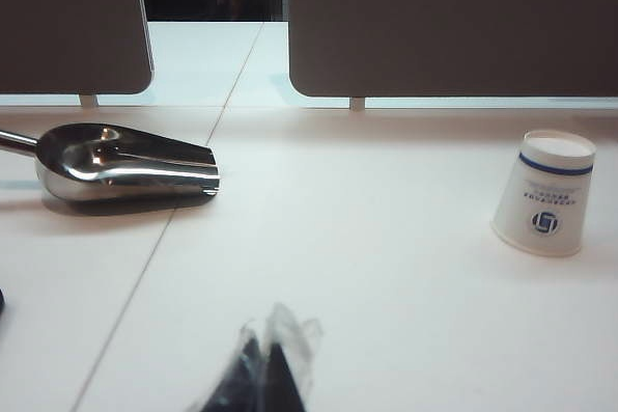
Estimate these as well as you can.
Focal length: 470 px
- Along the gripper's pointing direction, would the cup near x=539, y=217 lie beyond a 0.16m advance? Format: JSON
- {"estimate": true}
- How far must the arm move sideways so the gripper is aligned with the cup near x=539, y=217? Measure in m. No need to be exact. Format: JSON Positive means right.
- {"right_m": 0.19}
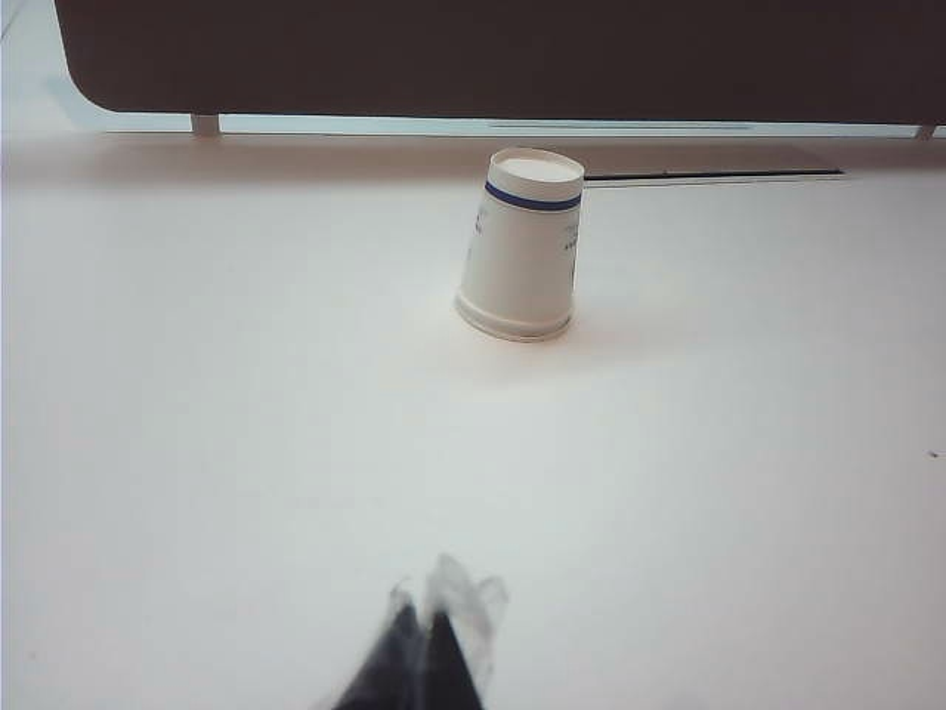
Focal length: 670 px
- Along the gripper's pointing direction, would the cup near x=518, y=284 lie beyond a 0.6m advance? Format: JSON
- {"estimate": false}
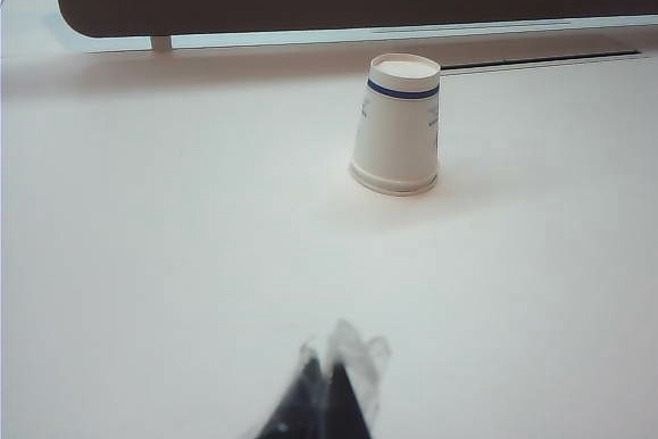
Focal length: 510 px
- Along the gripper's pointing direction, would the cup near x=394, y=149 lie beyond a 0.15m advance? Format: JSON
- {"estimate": true}
